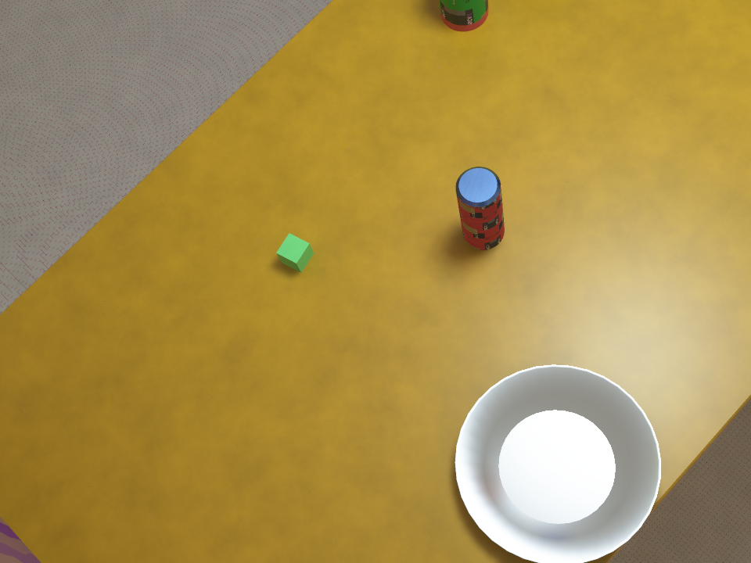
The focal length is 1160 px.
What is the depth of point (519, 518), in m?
1.329
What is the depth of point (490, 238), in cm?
143.3
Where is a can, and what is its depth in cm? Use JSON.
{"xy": [480, 207], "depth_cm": 134.9}
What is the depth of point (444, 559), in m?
1.330
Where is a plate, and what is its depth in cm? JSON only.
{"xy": [558, 464], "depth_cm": 134.9}
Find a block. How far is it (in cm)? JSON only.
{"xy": [295, 252], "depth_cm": 146.8}
